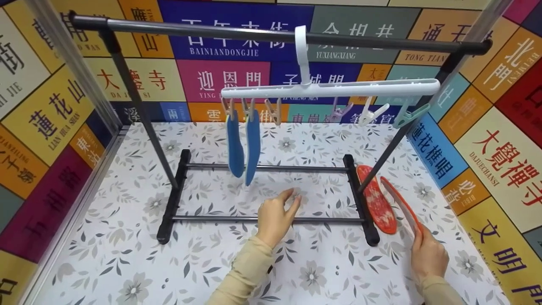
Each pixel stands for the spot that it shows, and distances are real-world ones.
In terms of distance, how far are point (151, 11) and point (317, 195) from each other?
28.28 inches

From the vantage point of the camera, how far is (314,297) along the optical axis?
53.3cm

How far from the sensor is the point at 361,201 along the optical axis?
0.689 m

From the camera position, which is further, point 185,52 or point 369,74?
point 369,74

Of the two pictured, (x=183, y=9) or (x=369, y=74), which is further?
(x=369, y=74)

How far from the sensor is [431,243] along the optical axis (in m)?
0.503

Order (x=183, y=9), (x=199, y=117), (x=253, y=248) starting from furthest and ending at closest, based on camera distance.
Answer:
(x=199, y=117) > (x=183, y=9) > (x=253, y=248)

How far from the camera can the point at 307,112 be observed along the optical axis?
92.0cm

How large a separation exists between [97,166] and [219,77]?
1.788 feet

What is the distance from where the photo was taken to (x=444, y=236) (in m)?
0.656

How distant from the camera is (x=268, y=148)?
838 millimetres

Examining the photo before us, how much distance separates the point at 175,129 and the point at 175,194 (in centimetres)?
32.6

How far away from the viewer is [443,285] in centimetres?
46.3

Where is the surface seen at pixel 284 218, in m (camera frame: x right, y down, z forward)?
(0.041, 0.132, 0.471)

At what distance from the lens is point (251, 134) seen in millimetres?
526

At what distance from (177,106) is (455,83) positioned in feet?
3.307

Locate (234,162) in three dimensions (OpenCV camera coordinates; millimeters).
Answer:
(-85, 17, 610)

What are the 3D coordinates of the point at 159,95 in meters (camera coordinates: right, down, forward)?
(-0.399, -0.225, 0.834)

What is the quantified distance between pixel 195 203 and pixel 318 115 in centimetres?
59.2

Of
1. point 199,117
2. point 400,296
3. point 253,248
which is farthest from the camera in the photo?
point 199,117

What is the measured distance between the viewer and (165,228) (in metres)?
0.602

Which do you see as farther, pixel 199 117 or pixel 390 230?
pixel 199 117

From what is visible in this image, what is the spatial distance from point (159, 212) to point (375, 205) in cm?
65.8
